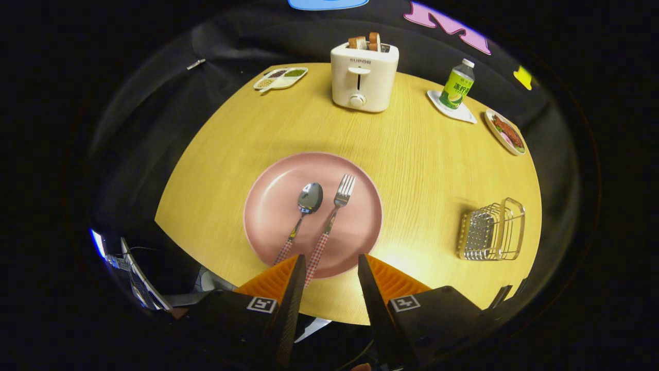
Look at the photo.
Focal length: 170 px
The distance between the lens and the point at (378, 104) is 30.0 centimeters.
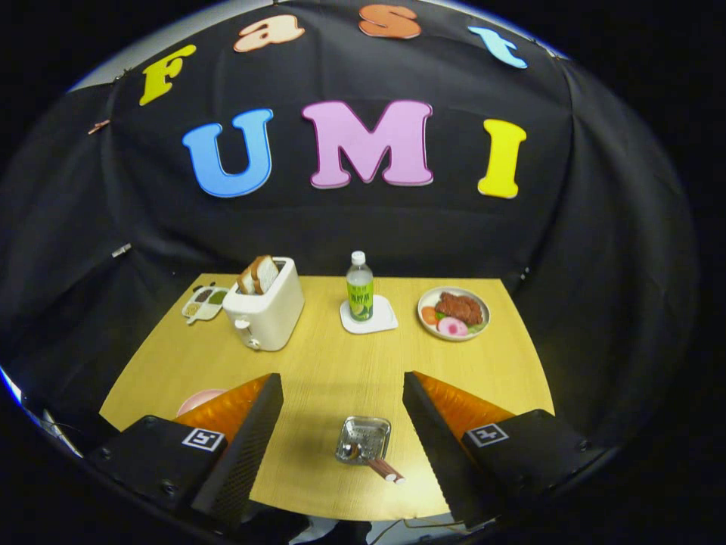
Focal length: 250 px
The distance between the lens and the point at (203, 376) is 47.0 centimeters.
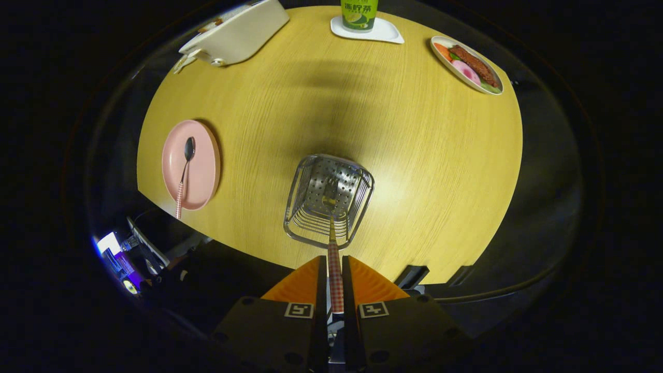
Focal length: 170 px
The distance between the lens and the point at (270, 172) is 26.3 centimeters.
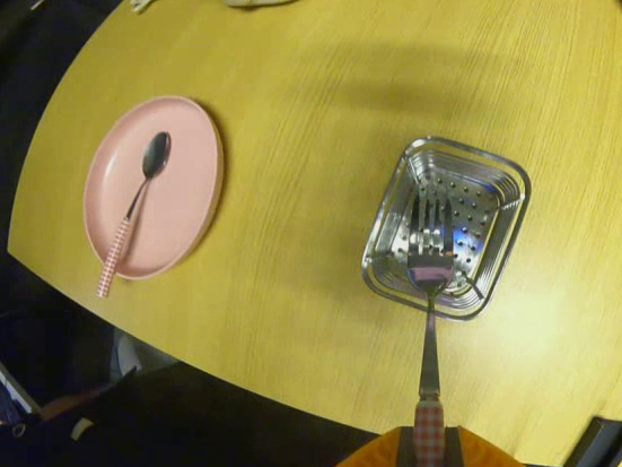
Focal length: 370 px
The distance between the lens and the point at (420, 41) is 30.2 centimeters.
